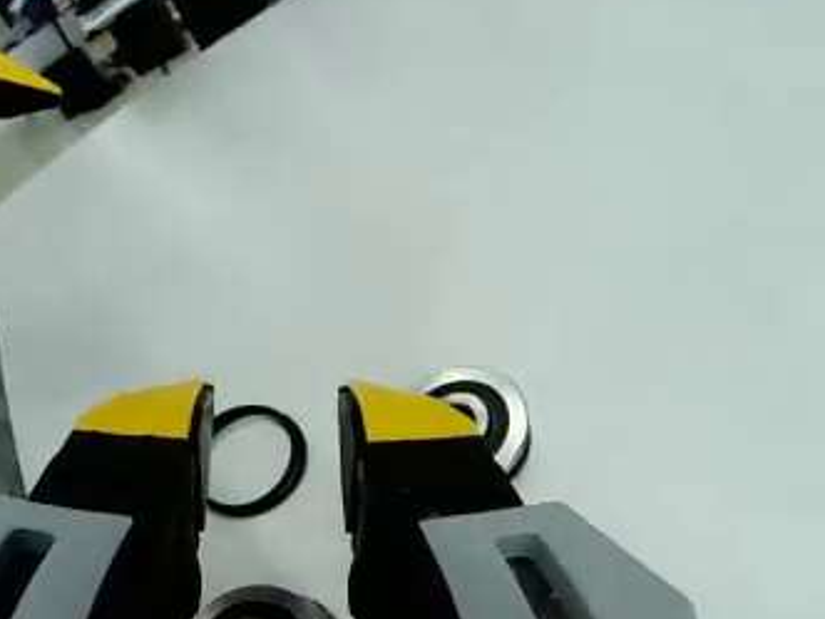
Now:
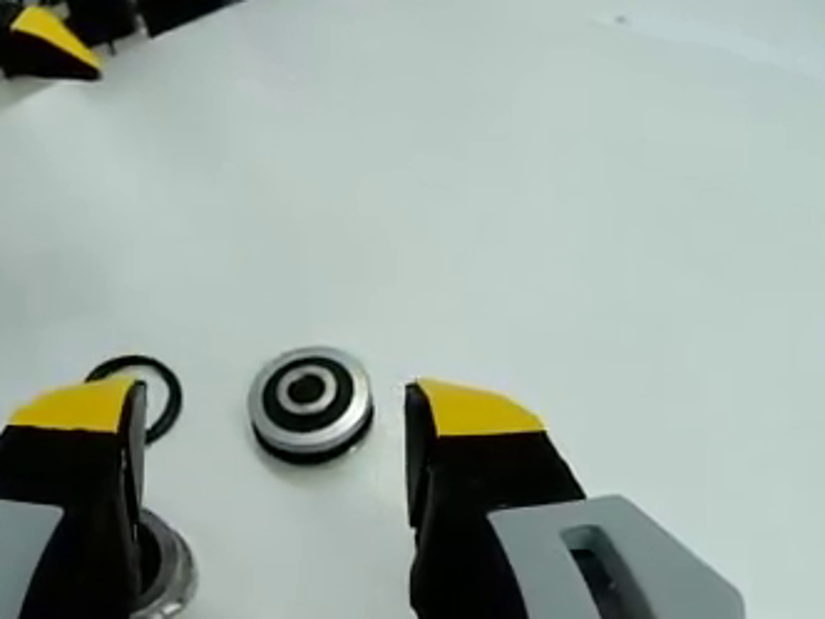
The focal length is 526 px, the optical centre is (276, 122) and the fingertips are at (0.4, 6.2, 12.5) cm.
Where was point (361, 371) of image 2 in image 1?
[514, 391]
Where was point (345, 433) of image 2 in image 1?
[505, 467]
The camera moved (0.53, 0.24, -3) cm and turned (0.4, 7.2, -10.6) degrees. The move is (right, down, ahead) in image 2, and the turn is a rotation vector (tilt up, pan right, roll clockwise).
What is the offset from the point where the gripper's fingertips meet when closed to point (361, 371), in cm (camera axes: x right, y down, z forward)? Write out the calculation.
In image 1: (514, 391)
Lens distortion: too large to triangulate
Depth by eye ≈ 16.2 cm
Right of the camera ≈ 2.9 cm
Down from the camera ≈ 8.4 cm
Offset = (right, down, depth) - fingertips = (2.9, 8.4, 16.2) - (0.4, 6.2, 12.5) = (2.5, 2.2, 3.7) cm
Between the fingers? no
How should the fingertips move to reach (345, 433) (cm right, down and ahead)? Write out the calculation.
In image 1: (505, 467)
Lens distortion: too large to triangulate
Depth by eye ≈ 14.3 cm
Right of the camera ≈ 2.2 cm
Down from the camera ≈ 9.7 cm
Offset = (right, down, depth) - fingertips = (2.2, 9.7, 14.3) - (0.4, 6.2, 12.5) = (1.8, 3.5, 1.8) cm
Between the fingers? no
